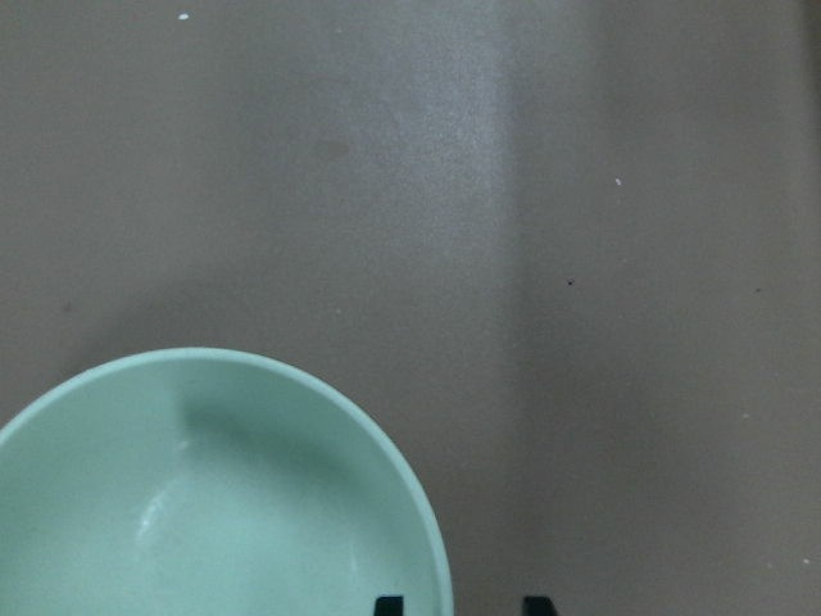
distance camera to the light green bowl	199 millimetres
